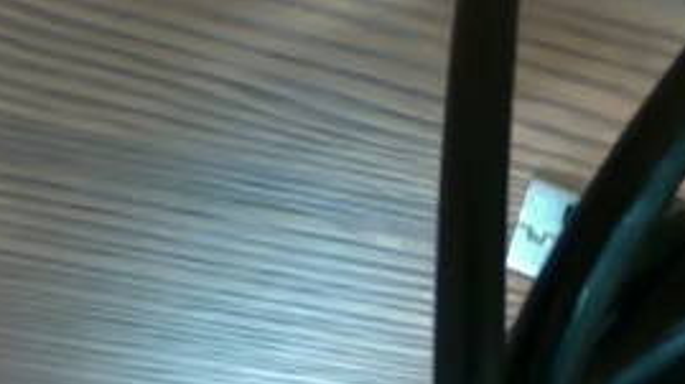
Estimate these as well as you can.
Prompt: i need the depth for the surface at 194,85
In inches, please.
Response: 7.1

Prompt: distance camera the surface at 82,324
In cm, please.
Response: 20.2

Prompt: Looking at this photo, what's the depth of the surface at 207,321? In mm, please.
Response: 203

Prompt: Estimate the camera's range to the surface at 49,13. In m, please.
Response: 0.174

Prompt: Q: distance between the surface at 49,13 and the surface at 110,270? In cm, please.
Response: 5.8

